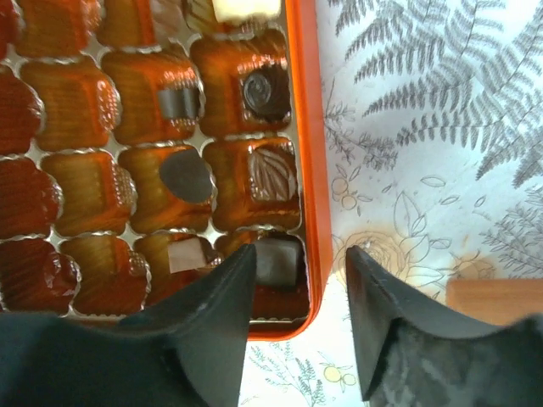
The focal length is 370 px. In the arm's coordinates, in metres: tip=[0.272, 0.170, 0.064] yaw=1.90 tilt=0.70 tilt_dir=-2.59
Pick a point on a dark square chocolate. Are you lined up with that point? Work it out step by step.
Dark square chocolate: pixel (277, 259)
Going straight down, the gripper lands at: (303, 247)
Offset right in the image: about -0.020 m
Offset up in the image: about -0.018 m
Image right, in the arm's axes = (cos(yaw), sin(yaw)) = (cos(1.90), sin(1.90)) = (-0.323, 0.946)
Image up, in the arm's axes = (-sin(yaw), cos(yaw)) = (-0.946, -0.323)
Move = offset right * image right + offset up * image up = -0.020 * (-0.323, 0.946) + (-0.018) * (-0.946, -0.323) = (0.023, -0.013) m
New position = tip + move = (0.272, 0.170) + (0.023, -0.013) = (0.295, 0.157) m
Distance to move = sqrt(0.023^2 + (-0.013)^2) = 0.026 m
Lined up (within 0.02 m)? 0.026 >= 0.02, so no
